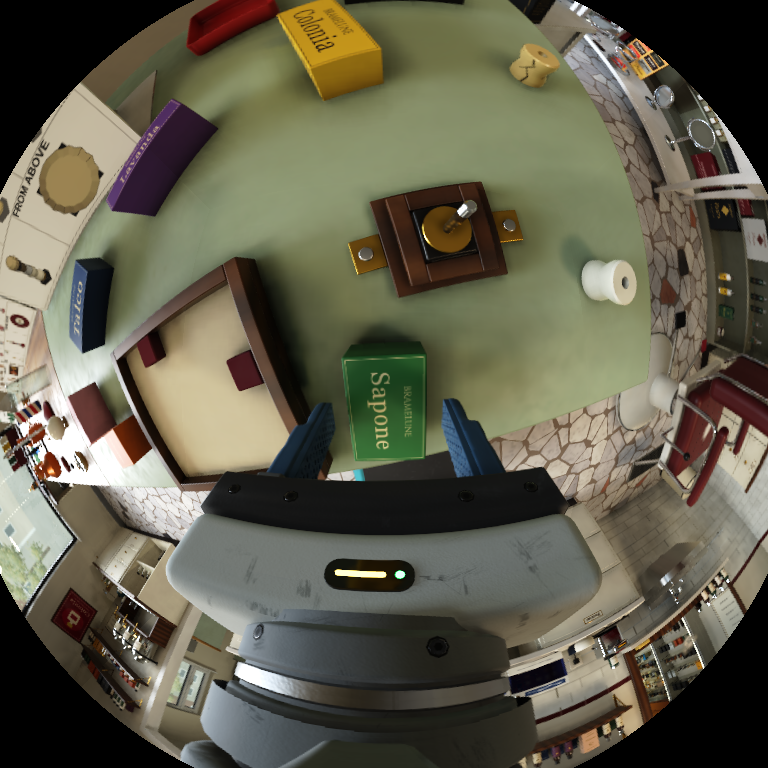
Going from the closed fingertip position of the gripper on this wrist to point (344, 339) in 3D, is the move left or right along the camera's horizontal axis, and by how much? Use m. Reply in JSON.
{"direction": "left", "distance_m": 0.031}

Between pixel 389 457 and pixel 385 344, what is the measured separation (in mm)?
79

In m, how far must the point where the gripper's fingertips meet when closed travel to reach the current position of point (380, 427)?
0.01

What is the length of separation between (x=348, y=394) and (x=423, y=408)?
0.157 ft

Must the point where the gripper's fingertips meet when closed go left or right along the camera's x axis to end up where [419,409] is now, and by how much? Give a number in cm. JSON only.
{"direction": "right", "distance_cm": 2.0}

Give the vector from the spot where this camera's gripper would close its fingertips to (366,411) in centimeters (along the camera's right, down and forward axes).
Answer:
(-1.3, -0.2, 0.0)

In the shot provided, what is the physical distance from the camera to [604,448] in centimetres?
111.4

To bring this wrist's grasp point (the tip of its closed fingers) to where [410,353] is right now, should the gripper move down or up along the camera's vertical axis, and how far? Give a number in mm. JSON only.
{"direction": "up", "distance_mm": 37}

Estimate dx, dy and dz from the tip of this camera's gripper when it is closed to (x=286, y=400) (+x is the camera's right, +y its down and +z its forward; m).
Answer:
(-0.070, -0.008, 0.009)

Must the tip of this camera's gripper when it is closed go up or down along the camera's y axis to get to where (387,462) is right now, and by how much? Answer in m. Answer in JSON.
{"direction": "down", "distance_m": 0.050}

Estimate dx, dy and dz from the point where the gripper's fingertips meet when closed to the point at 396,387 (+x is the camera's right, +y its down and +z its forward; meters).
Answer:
(0.005, -0.017, -0.006)

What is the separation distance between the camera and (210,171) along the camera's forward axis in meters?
0.13

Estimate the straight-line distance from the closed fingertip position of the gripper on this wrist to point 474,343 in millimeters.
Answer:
83

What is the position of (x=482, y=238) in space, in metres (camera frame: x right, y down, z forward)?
(0.062, -0.091, 0.136)

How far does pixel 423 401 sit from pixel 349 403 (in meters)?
0.05

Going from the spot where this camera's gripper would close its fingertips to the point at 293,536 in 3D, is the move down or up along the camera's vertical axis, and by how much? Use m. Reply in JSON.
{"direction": "down", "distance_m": 0.018}

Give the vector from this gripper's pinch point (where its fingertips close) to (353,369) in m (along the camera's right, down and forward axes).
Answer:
(-0.021, -0.028, -0.010)

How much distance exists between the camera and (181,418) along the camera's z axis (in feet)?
0.66

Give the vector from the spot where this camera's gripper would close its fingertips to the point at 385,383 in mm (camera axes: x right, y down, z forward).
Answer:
(-1, -20, -7)

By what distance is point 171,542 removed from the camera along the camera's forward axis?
1.68m
